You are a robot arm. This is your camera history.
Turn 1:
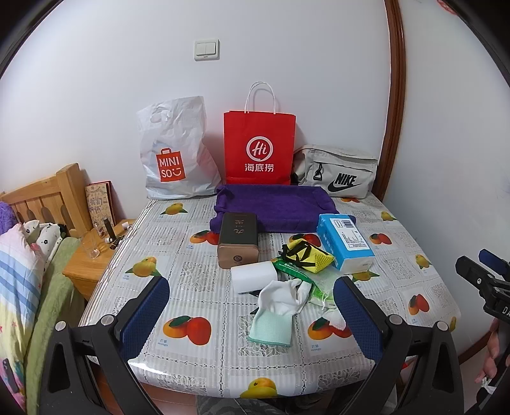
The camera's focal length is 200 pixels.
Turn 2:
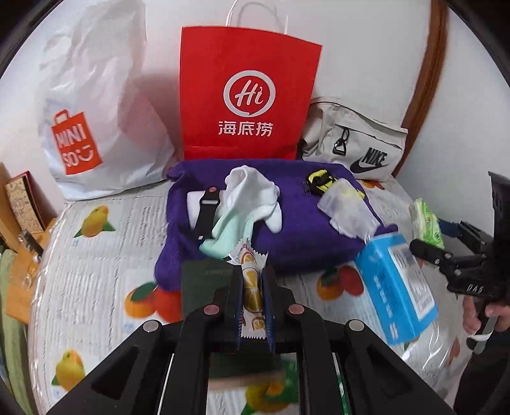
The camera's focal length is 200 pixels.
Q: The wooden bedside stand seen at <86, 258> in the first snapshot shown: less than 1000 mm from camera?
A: Yes
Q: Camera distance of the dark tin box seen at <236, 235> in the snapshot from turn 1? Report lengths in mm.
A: 390
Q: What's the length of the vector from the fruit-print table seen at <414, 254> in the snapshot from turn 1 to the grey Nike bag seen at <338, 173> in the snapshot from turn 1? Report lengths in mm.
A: 383
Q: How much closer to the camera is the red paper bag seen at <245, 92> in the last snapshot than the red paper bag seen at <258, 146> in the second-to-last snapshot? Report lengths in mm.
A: 329
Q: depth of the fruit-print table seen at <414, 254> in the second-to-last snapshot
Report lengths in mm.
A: 433
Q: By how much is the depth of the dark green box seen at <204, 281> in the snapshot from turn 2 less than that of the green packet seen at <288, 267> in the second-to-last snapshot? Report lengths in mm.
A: 215
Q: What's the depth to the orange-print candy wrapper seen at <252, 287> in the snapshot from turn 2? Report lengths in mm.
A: 104
